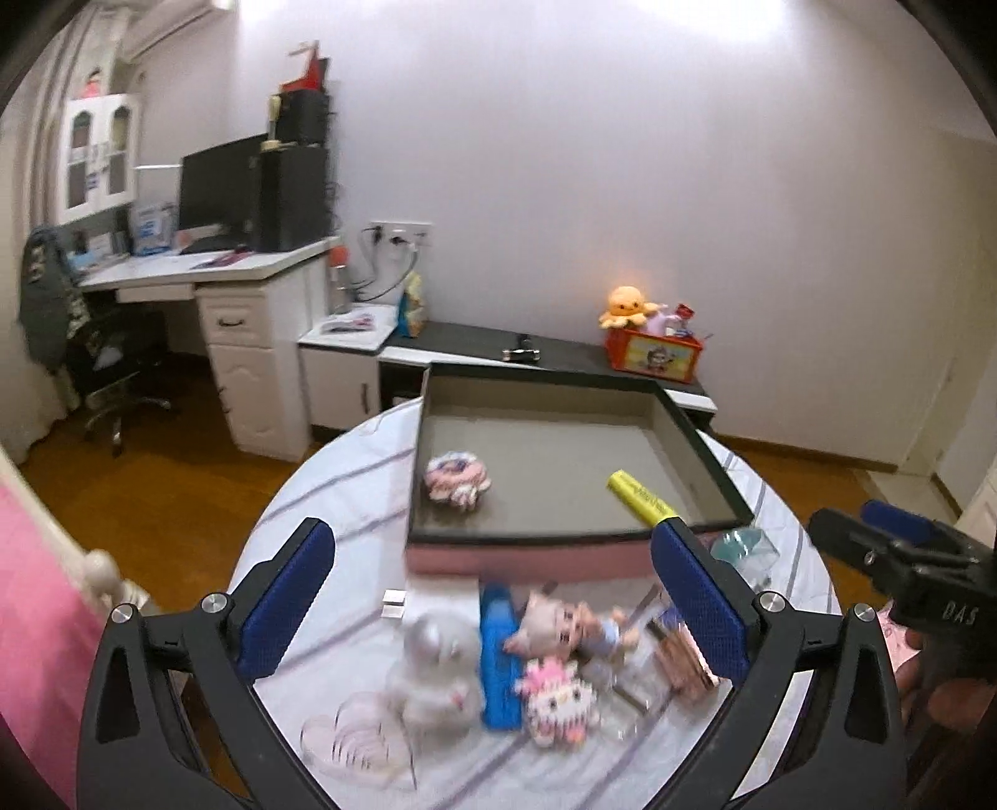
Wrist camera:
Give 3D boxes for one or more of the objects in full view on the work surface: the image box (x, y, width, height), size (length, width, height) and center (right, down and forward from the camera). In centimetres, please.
1. white plush toy: [386, 611, 98, 122]; [6.4, 5.0, 5.1]; [-3.5, 15.1, 17.1] cm

